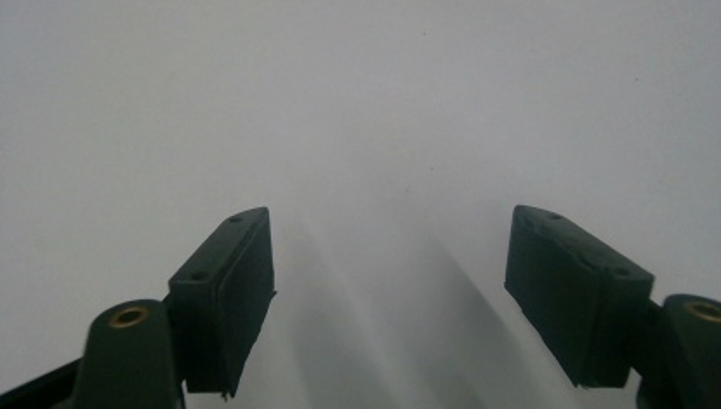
The range from the camera to pixel <54, 164> is 14.6 centimetres.
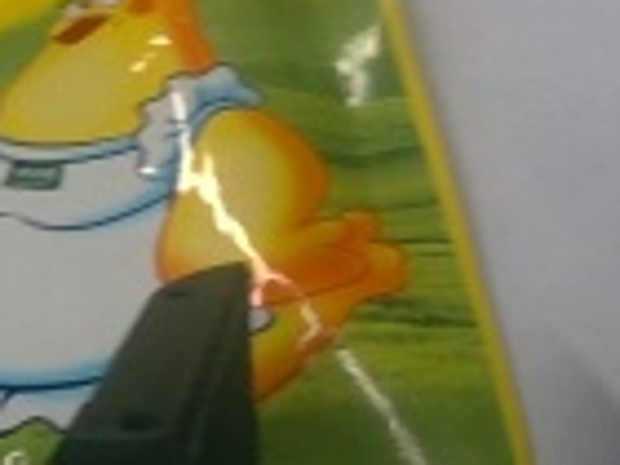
The range from the camera to pixel <267, 405> is 10.4 centimetres.
